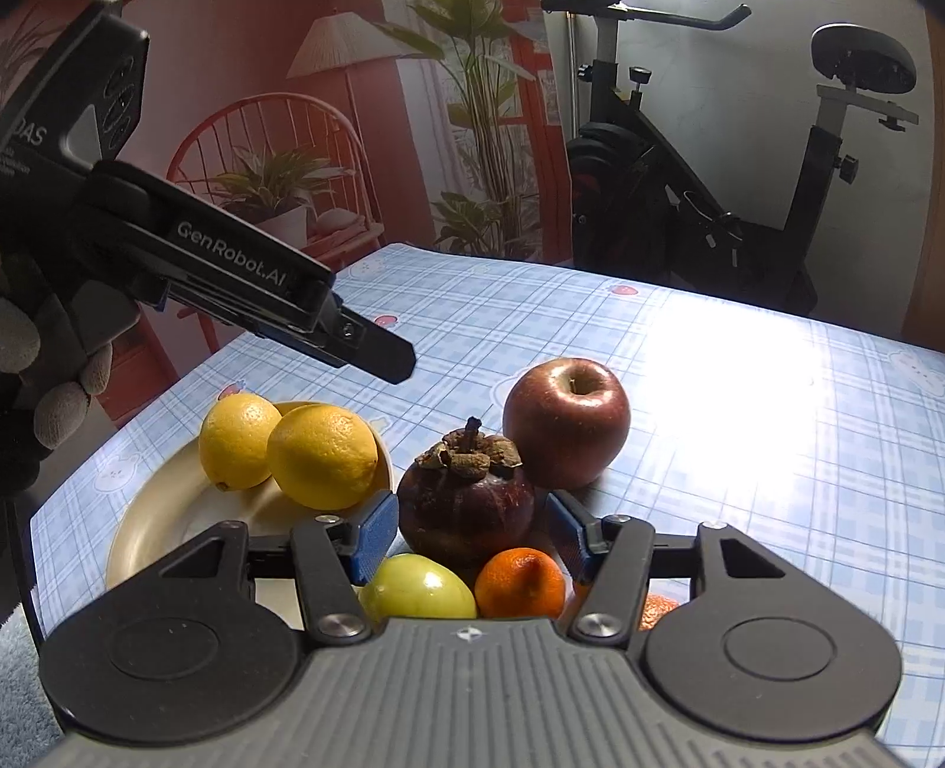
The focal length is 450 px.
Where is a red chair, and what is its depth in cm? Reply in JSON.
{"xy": [289, 97], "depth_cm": 66.6}
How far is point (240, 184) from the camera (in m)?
0.706
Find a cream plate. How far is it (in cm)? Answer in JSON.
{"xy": [159, 531], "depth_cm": 22.4}
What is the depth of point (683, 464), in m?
0.219
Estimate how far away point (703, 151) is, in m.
1.007
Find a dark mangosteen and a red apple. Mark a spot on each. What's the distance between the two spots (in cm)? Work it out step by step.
Dark mangosteen: at (466, 503), depth: about 17.2 cm
Red apple: at (566, 423), depth: about 19.2 cm
Offset in the image plane: about 5.3 cm
Depth offset = 19.2 - 17.2 = 2.0 cm
Straight-line distance = sqrt(offset in the image plane^2 + depth offset^2) = sqrt(5.3^2 + 2.0^2) = 5.7 cm
